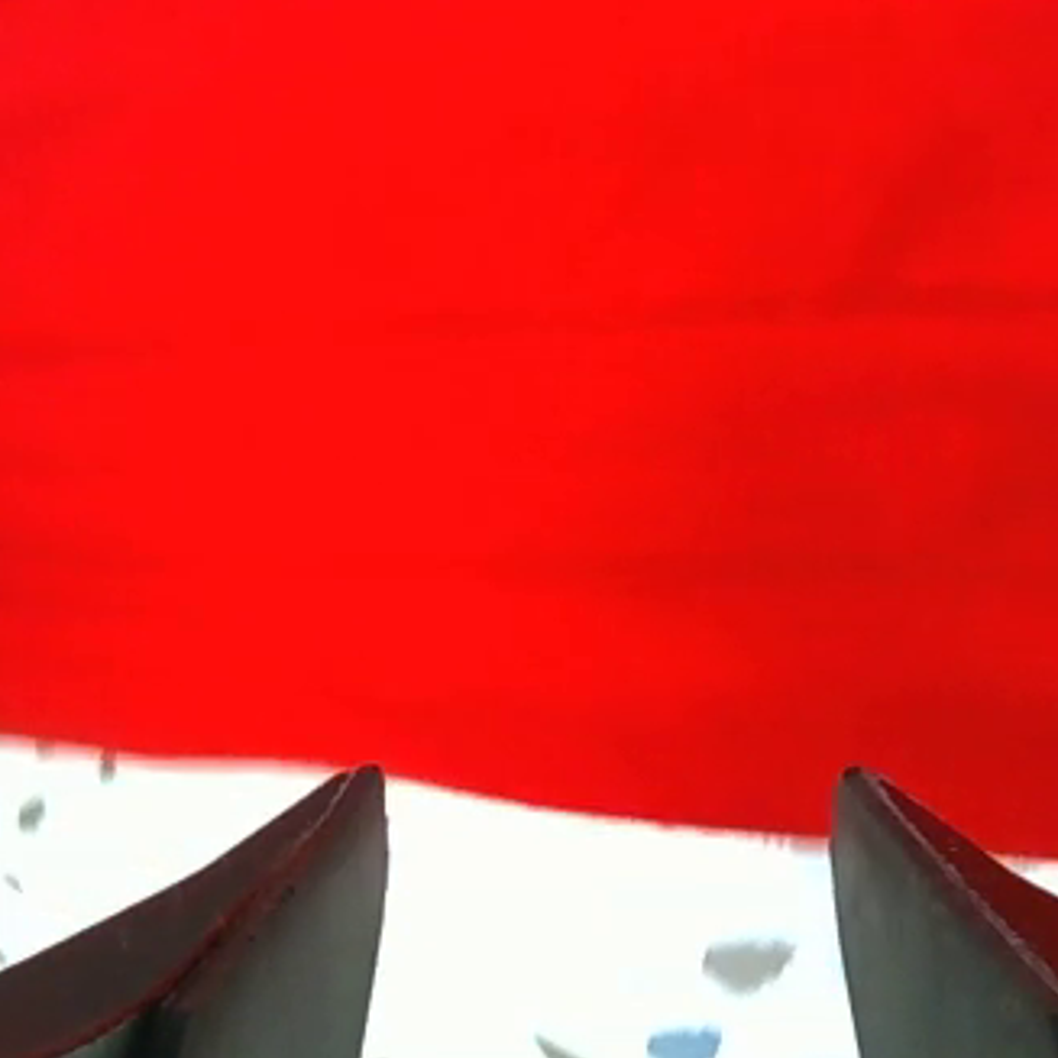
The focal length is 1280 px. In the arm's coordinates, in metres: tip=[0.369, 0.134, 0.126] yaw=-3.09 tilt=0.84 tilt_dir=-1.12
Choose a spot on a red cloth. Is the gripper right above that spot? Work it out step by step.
Red cloth: pixel (661, 338)
Going straight down, the gripper lands at: (838, 681)
Error right in the picture ~ -0.036 m
Error up in the picture ~ 0.068 m
Picture right, in the arm's axes = (cos(yaw), sin(yaw)) = (cos(-3.09), sin(-3.09)) = (-0.999, -0.052)
Picture up, in the arm's axes = (-sin(yaw), cos(yaw)) = (0.052, -0.999)
Move = error right * picture right + error up * picture up = -0.036 * (-0.999, -0.052) + 0.068 * (0.052, -0.999) = (0.039, -0.066) m
Goal = tip + move = (0.369, 0.134) + (0.039, -0.066) = (0.408, 0.068) m
Distance to move = sqrt(0.039**2 + (-0.066)**2) = 0.077 m
Lined up (within 0.02 m)? 0.077 >= 0.02, so no
